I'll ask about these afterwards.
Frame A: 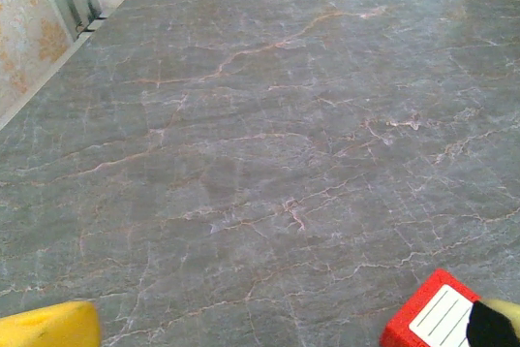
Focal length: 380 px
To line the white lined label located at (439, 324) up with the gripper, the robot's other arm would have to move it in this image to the left.
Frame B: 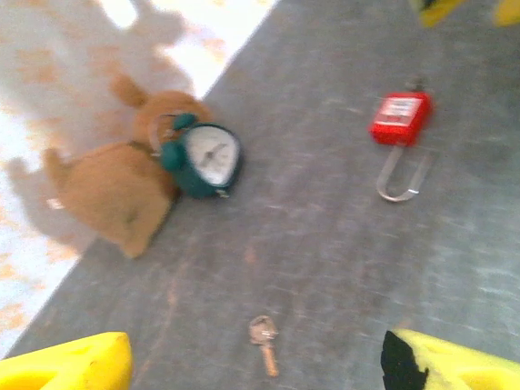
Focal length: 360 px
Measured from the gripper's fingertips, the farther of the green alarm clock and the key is the green alarm clock.
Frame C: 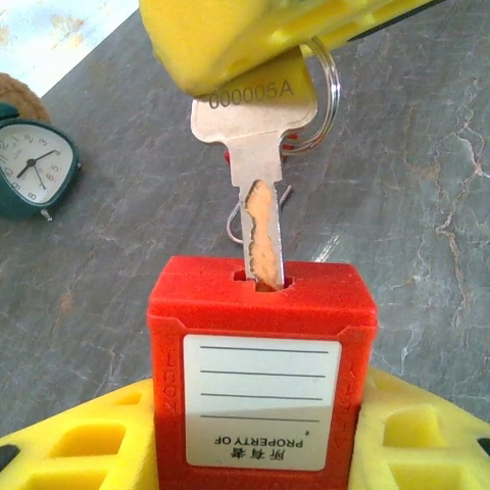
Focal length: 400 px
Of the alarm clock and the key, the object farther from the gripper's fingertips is the alarm clock.
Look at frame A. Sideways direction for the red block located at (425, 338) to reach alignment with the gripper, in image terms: left.
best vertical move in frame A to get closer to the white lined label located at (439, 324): down
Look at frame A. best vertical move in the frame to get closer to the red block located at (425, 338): down
